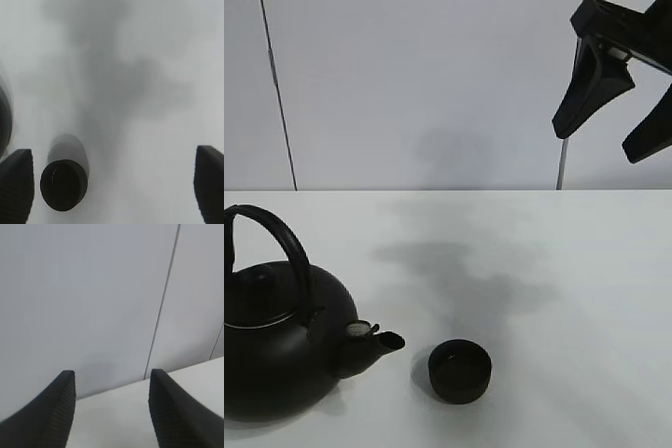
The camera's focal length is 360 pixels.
**Relative to the gripper, how far over to the left or right is the teacup seen at (63, 184)?
(A) 0.044m right
(B) 0.044m left**
(B) 0.044m left

**How far ahead of your fingertips is the teacup seen at (63, 184), counting only the way the gripper faces?
(A) 0.185m
(B) 0.302m
(C) 0.114m**
(A) 0.185m

